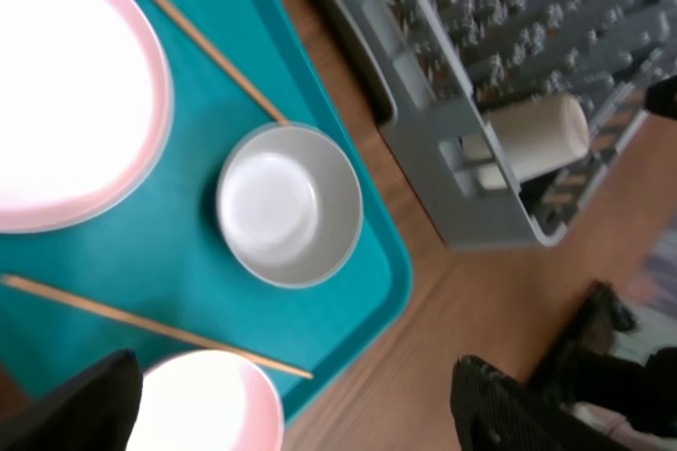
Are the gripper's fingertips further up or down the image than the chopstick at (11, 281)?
Down.

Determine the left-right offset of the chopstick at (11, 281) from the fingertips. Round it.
18 cm to the left.

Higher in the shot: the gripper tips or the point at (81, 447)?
The gripper tips.

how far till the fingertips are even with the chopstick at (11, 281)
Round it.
Roughly 15 cm.

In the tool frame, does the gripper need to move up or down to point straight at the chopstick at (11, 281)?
Down.

